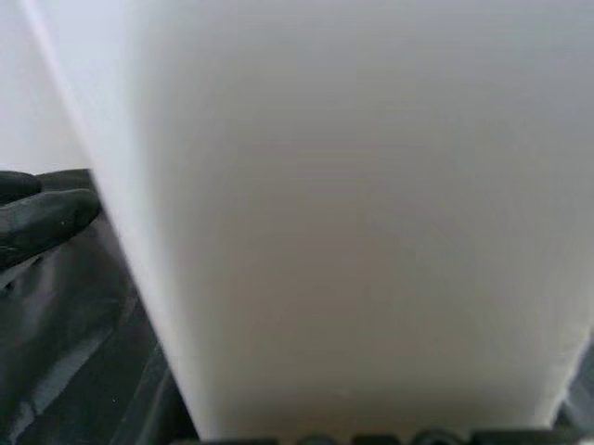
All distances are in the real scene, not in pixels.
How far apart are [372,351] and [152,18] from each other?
0.242 feet

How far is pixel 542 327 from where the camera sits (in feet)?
0.242

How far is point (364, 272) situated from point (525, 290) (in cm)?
3.8

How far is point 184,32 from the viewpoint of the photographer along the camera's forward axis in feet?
0.224

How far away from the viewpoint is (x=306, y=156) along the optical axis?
5.9 centimetres

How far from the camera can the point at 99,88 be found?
7.2 cm

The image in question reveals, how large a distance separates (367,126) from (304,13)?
22mm

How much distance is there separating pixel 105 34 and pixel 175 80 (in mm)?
14

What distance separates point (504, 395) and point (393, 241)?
49 millimetres

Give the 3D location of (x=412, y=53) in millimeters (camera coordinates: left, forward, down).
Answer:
(-21, 66, -29)

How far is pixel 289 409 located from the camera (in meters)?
0.075

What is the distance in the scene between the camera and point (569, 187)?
0.068m

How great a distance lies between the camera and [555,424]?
79mm

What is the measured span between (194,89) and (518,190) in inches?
2.52

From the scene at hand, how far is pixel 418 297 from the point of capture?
0.069 metres

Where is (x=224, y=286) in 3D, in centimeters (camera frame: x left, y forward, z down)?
(1.2, 6.4, 1.2)

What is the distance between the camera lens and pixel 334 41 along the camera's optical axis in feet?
0.214

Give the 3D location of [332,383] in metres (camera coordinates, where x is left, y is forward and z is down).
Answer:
(-0.007, 0.074, 0.033)
